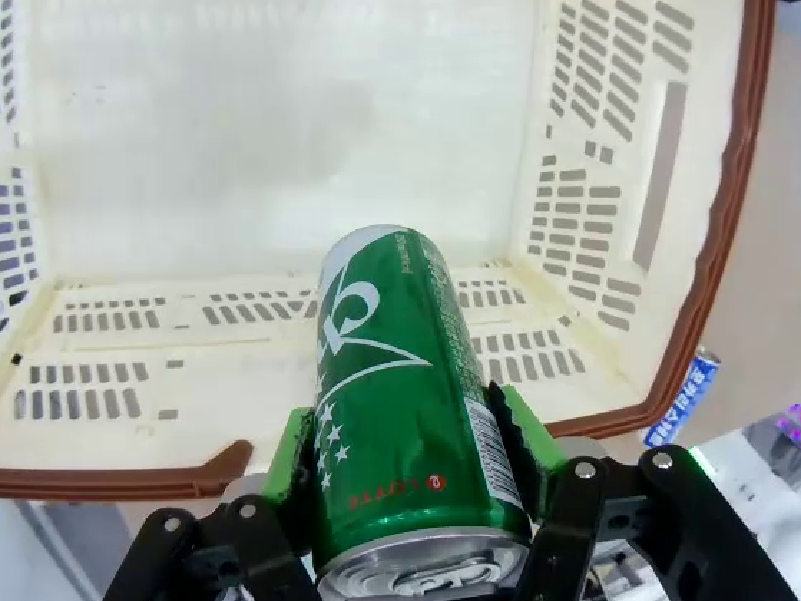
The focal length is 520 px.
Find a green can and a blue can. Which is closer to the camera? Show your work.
Green can: at (421, 514), depth ≈ 9.3 cm
Blue can: at (704, 366), depth ≈ 50.7 cm
Depths: 9.3 < 50.7
Answer: green can
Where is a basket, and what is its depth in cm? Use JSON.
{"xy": [169, 108], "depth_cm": 31.7}
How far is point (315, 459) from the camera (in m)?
0.124
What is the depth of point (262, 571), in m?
0.081
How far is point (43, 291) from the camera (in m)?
0.319
